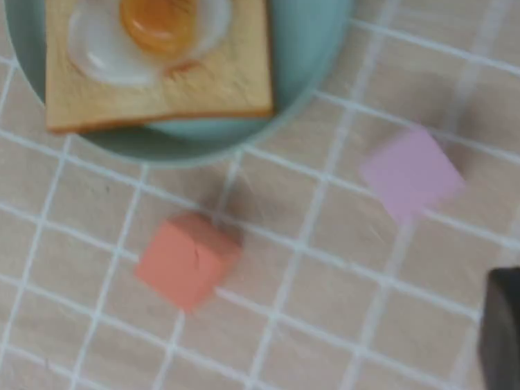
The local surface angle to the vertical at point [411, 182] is 88 degrees.
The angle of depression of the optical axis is 73 degrees.
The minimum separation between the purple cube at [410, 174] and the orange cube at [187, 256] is 8 cm.
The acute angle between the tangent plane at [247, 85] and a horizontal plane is 4 degrees.
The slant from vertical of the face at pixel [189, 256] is 90 degrees.
